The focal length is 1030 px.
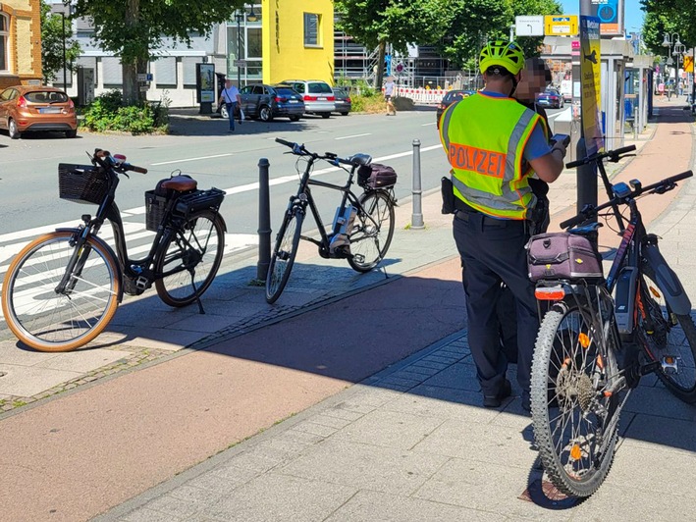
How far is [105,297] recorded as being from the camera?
6.84 m

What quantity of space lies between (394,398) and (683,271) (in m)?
4.35

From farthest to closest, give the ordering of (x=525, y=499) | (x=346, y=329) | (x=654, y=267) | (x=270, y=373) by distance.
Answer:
(x=346, y=329) > (x=270, y=373) > (x=654, y=267) > (x=525, y=499)

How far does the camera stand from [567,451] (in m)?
4.05

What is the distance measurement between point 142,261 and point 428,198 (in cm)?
864

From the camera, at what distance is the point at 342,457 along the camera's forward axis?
465cm

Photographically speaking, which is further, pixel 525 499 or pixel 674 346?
pixel 674 346

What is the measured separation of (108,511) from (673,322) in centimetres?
292

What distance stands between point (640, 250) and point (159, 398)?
270 centimetres

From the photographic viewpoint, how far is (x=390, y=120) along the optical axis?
41.0m

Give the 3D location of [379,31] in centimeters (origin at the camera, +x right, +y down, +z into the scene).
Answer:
(166, -1208, 5403)

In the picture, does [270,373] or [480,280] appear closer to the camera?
[480,280]

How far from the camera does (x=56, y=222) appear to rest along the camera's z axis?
12.8m

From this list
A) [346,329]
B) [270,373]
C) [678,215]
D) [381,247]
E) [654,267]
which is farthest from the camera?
[678,215]

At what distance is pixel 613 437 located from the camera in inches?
171

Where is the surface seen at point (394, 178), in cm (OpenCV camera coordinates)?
(41, -74, 918)

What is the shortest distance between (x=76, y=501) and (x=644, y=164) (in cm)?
1832

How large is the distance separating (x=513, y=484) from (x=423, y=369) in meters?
1.87

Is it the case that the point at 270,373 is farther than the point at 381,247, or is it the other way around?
the point at 381,247

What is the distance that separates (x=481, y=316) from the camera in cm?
519

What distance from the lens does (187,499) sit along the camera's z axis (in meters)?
4.21

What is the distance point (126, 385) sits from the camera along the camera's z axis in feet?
19.5

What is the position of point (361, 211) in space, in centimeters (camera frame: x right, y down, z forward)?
(12, -43, 887)
